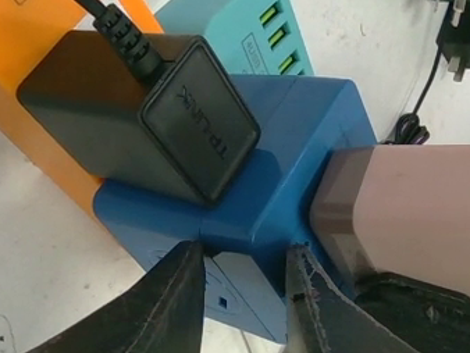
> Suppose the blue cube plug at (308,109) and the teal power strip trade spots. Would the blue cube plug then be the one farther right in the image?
no
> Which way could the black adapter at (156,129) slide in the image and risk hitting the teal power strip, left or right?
right
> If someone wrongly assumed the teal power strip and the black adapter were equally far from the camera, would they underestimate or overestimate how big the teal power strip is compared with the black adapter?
underestimate
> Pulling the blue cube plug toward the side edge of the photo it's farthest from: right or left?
left
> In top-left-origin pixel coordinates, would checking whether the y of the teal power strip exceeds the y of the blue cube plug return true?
no
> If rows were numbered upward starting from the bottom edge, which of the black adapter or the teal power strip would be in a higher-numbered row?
the teal power strip
